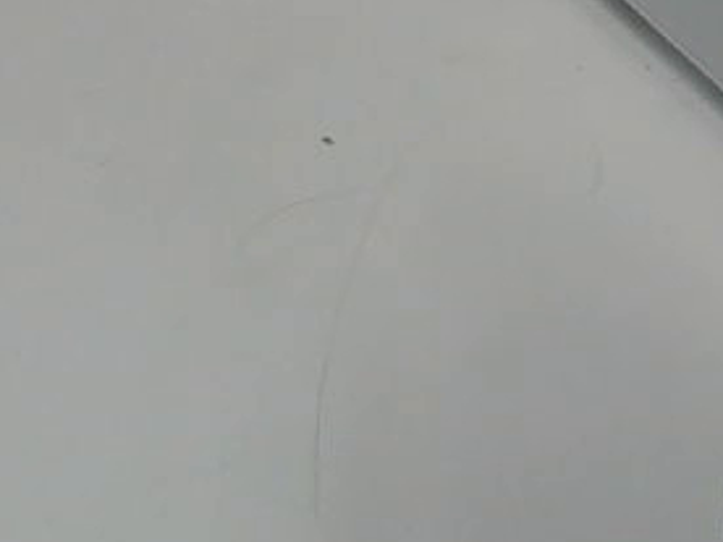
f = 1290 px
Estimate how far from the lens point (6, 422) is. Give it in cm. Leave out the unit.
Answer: 42.0
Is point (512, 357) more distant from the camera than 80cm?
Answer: no
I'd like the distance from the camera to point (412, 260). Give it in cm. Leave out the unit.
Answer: 45.3
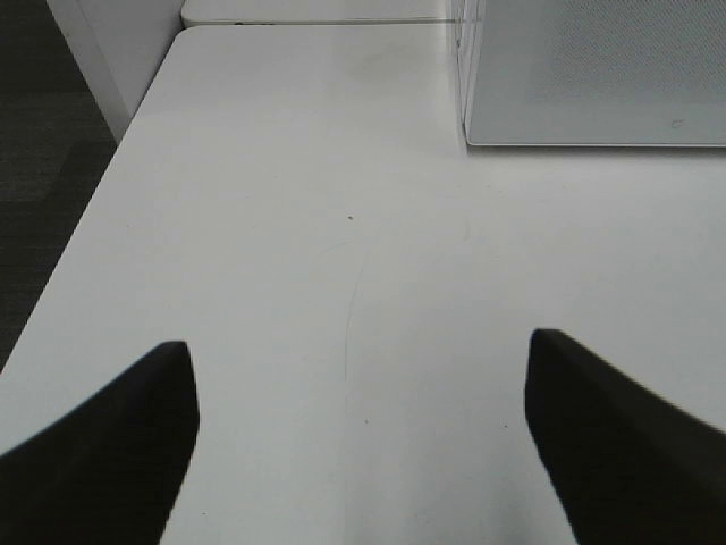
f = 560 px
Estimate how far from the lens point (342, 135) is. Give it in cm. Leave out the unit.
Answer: 56.3
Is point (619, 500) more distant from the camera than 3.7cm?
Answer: yes
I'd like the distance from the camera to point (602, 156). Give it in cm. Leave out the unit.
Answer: 52.3
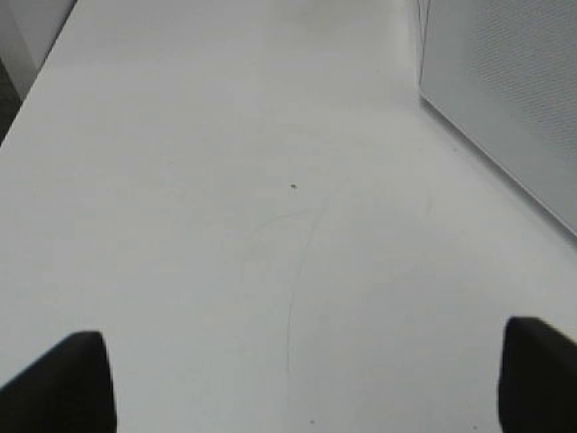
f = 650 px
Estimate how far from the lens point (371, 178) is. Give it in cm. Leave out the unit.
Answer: 49.1
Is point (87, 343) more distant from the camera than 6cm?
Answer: yes
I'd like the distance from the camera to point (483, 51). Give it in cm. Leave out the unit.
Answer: 44.6
